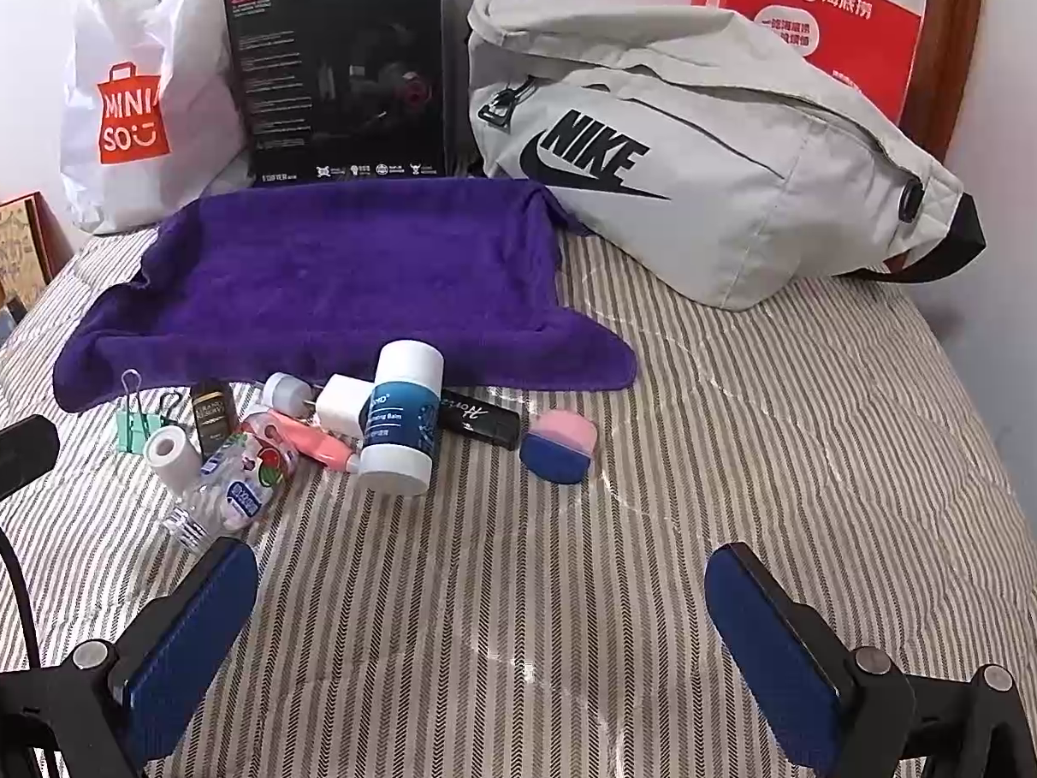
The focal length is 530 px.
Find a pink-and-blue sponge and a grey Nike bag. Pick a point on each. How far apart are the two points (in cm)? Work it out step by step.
Pink-and-blue sponge: pixel (558, 448), depth ≈ 26.4 cm
Grey Nike bag: pixel (686, 151), depth ≈ 31.1 cm
Offset in the image plane ≈ 21.6 cm
Depth offset = 31.1 − 26.4 = 4.7 cm
Straight-line distance = √(offset in the image plane² + depth offset²) = √(21.6² + 4.7²) = 22.1 cm
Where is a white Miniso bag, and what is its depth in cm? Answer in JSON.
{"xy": [137, 74], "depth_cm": 34.2}
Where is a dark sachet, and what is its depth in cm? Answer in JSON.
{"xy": [214, 411], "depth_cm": 29.5}
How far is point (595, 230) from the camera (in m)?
0.41
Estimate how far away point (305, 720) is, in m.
0.18
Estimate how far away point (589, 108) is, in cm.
35.9
